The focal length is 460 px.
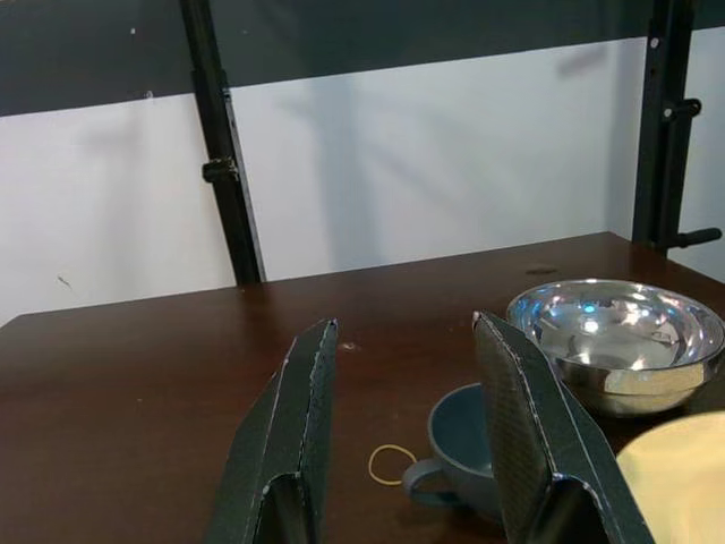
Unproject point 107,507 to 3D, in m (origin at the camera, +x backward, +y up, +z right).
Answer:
(-0.345, -0.177, -0.194)

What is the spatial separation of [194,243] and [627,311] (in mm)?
664

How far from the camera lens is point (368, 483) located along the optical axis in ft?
1.077

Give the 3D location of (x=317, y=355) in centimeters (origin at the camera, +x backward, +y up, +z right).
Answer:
(-8.9, -1.6, -0.9)

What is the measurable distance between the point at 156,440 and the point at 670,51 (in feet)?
2.865

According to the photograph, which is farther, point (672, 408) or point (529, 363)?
point (672, 408)

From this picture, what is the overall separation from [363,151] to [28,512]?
61.2 cm

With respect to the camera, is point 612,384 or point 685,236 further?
point 685,236

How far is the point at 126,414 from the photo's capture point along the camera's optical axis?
45.2cm

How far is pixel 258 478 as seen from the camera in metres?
0.065

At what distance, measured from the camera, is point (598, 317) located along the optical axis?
0.425 meters

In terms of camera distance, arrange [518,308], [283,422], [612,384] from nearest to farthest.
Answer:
[283,422] → [612,384] → [518,308]

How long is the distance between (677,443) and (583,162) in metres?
0.593

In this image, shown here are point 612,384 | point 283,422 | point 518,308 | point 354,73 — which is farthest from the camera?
point 354,73

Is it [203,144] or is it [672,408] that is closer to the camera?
[672,408]

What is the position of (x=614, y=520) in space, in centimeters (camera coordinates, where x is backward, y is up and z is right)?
(-6.0, -3.3, 3.3)

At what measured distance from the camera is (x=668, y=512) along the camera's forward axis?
277 mm

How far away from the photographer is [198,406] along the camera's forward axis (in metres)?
0.450

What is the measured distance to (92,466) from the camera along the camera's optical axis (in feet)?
1.273

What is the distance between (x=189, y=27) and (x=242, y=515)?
0.762 metres

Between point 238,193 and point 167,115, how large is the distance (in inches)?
6.38

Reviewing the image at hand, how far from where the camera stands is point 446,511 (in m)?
0.298

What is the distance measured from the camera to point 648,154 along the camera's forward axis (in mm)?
777
